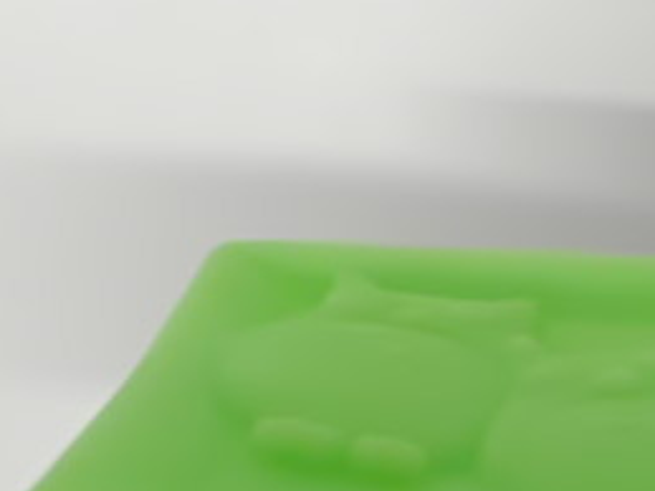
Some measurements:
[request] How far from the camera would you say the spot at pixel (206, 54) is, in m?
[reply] 0.202 m
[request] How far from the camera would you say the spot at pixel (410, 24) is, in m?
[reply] 0.195 m
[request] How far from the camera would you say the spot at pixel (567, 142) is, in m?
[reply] 0.197 m
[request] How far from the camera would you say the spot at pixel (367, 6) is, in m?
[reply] 0.196 m
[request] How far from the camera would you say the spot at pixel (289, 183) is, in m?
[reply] 0.205 m
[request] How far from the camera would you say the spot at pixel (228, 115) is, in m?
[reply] 0.204 m
